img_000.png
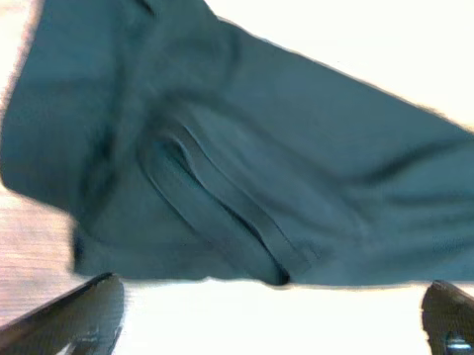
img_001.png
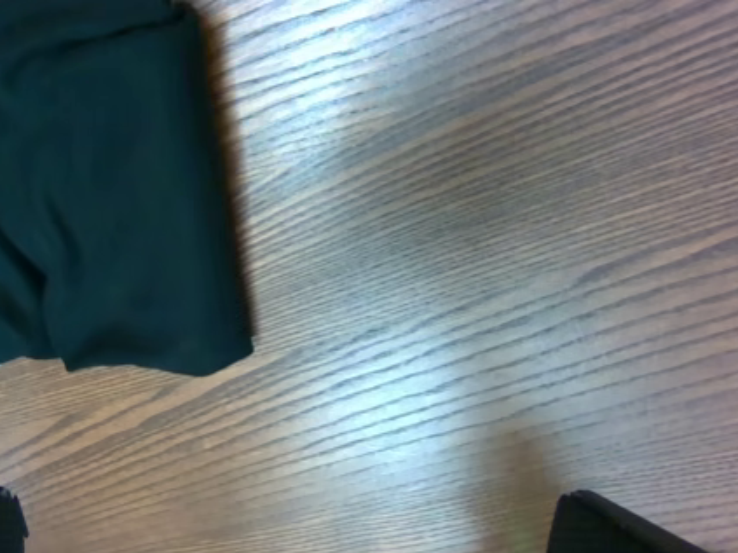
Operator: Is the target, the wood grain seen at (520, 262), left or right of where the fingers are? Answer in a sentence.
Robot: Relative to my fingers, the wood grain seen at (520, 262) is on my right.
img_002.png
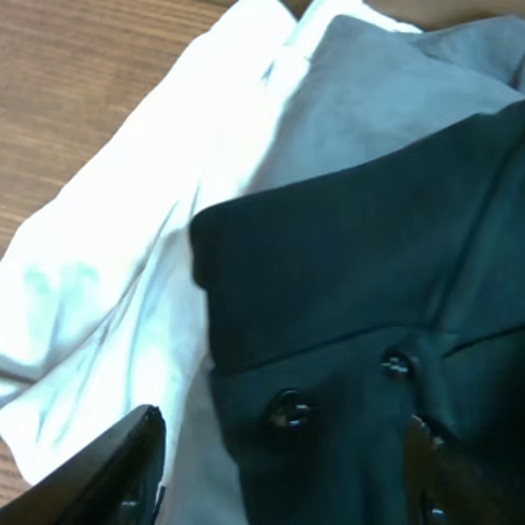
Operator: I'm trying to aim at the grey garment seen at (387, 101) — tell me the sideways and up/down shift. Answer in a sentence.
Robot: Aligning the claw with the grey garment seen at (387, 101) in the gripper's frame takes 4 cm to the right and 5 cm up.
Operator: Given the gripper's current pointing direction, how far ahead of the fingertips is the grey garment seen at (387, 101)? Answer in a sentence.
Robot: Measured along the approach axis, the fingertips are short of the grey garment seen at (387, 101) by 14 cm.
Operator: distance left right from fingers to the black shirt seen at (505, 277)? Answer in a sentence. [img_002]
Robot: To line the gripper up with the black shirt seen at (505, 277), it needs to move 7 cm to the right.
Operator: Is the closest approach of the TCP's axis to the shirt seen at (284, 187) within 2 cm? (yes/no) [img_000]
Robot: No.
